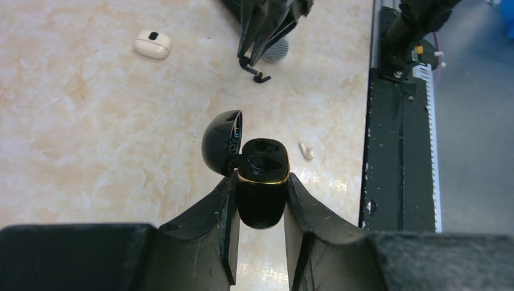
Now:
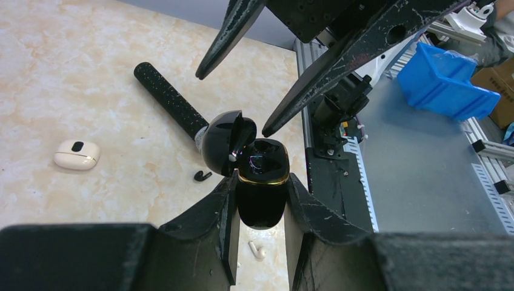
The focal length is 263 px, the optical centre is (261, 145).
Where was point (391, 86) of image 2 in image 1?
[491, 14]
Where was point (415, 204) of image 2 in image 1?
[488, 142]
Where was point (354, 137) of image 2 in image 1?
[427, 65]
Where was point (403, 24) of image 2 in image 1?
moved
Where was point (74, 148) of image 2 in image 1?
[150, 37]
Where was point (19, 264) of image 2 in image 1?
on the gripper
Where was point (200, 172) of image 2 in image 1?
[259, 75]
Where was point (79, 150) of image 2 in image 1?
[154, 39]
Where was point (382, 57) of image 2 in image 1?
out of view
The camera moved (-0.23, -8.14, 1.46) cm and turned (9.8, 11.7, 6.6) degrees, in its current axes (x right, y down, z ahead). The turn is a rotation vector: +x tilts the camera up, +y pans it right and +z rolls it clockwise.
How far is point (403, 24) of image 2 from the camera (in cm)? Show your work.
In image 1: it moved, so can't triangulate
Depth by eye ~ 12.2 cm
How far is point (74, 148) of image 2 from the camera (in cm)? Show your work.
In image 1: (150, 37)
Lens distortion: small
Without the rotation = (150, 37) rotated by (-9.8, -11.7, -6.6) degrees = (78, 94)
Shift in y = 94 - 148 = -54 px
Pixels from centre = 94 - 145 = -51 px
Depth = (focal length * move down - pixels from centre * move ahead) / shift = (263 * (-8.14) - (-51) * 1.46) / (-54) = (-2140.82 - (-74.46)) / (-54) = -2066.36 / (-54) = 38.3 cm
